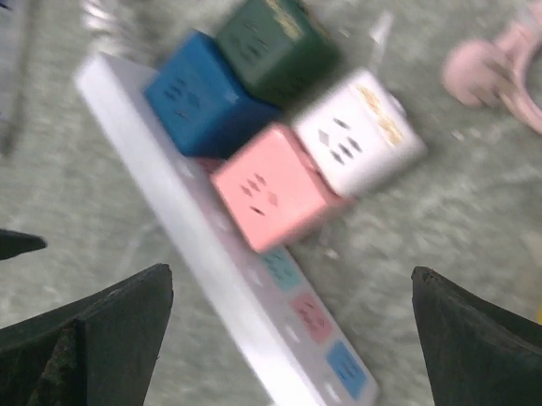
From the camera's view, relative to the plug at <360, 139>, the blue cube at <212, 117> is on the left.
Carrying the blue cube at <212, 117> to the power strip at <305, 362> means a horizontal move to the right in the frame.
Considering only the image's vertical axis, the way the power strip lies from the plug is down.
The vertical direction in the picture that takes the power strip to the blue cube at <212, 117> is up.
Vertical direction of the pink cube at <280, 200> from the plug in the frame: down
